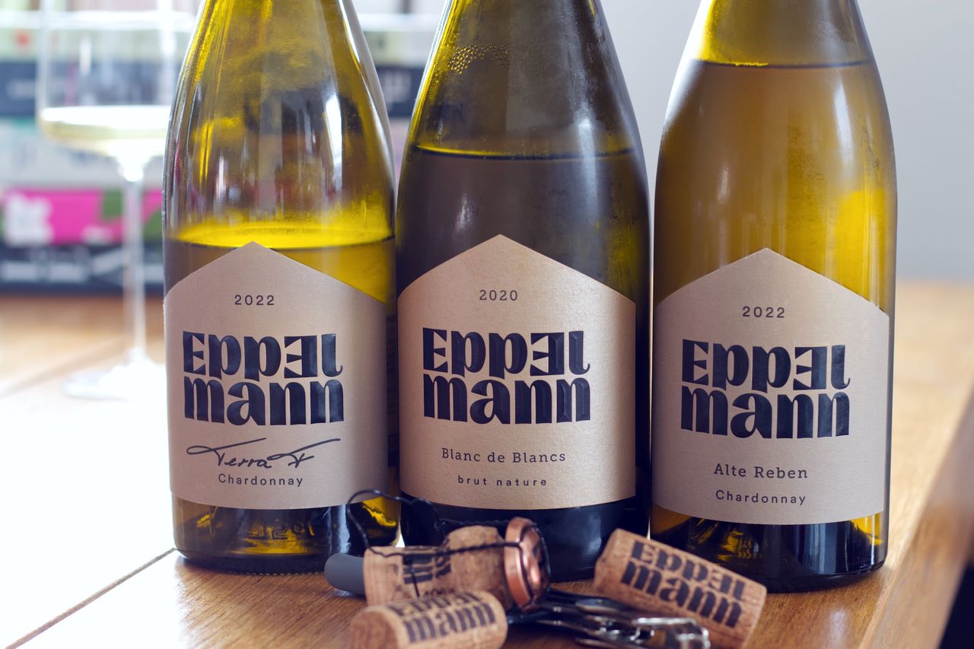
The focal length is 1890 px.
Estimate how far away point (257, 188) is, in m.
0.654
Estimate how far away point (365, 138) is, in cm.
67.0
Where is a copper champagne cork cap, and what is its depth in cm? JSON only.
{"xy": [525, 563], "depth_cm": 57.4}
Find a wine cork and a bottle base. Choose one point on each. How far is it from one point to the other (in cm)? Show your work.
Wine cork: at (680, 586), depth: about 57.1 cm
Bottle base: at (554, 526), depth: about 61.6 cm
Difference in the image plane: about 3.9 cm
Depth difference = 61.6 - 57.1 = 4.5 cm
Straight-line distance = sqrt(difference in the image plane^2 + depth difference^2) = sqrt(3.9^2 + 4.5^2) = 6.0 cm
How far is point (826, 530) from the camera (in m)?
0.614
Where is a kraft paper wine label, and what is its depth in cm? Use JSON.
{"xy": [769, 396], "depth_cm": 60.5}
